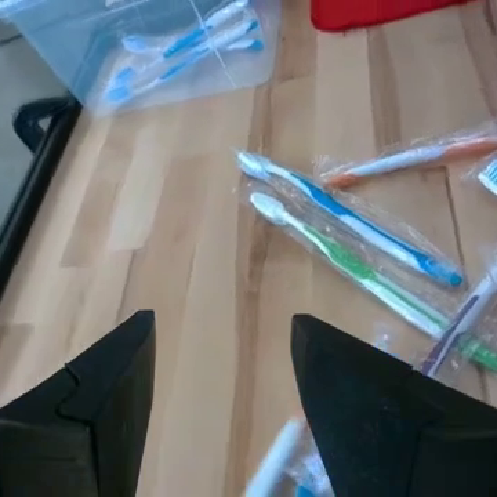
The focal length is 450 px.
Does the green toothbrush at (423, 316) appear somewhere other than right of the photo's centre?
no
If a crop mistakenly cut the green toothbrush at (423, 316) out of the photo, which half was removed, right or left?
right
